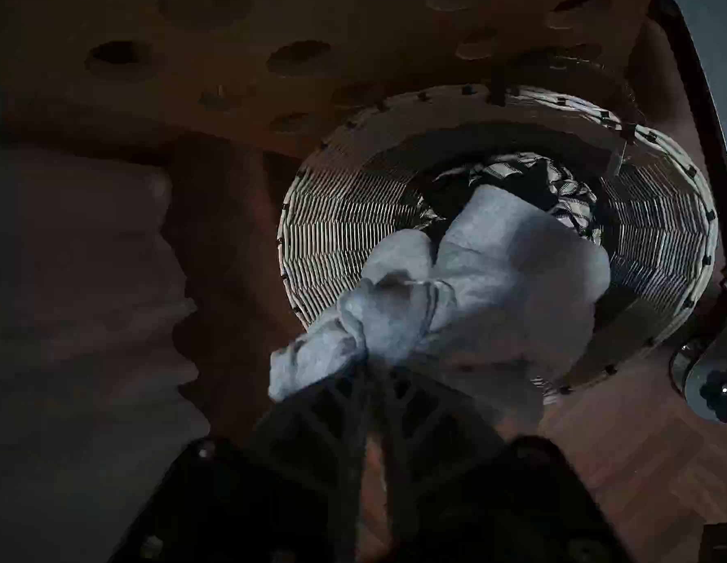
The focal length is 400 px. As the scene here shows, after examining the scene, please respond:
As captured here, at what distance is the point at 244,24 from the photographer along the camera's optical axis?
0.811ft

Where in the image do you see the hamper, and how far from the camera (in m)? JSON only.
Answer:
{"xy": [333, 219], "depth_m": 0.502}

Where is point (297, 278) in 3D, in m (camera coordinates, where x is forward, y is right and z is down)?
(0.463, -0.077, -0.003)

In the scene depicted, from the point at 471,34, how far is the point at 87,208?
2.870ft

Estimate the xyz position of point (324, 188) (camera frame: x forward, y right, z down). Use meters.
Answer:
(0.461, -0.047, -0.108)

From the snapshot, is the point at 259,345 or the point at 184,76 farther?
the point at 259,345

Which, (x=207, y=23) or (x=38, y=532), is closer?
(x=207, y=23)

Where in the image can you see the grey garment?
(486, 270)

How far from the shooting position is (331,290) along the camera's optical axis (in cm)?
49.5

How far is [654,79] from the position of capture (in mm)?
494

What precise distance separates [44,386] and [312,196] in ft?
2.303

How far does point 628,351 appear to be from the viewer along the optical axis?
315mm

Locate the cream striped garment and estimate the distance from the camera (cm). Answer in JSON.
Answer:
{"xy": [572, 202], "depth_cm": 52.2}

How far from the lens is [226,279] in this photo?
0.948 metres

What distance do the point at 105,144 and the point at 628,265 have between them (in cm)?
107.1

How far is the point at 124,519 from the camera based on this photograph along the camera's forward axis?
81.5 cm

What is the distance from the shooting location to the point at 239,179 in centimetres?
89.4

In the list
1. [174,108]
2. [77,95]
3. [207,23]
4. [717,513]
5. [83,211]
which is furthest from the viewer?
[83,211]

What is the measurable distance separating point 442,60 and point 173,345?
98.0 cm

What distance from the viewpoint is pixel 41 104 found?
0.639 meters
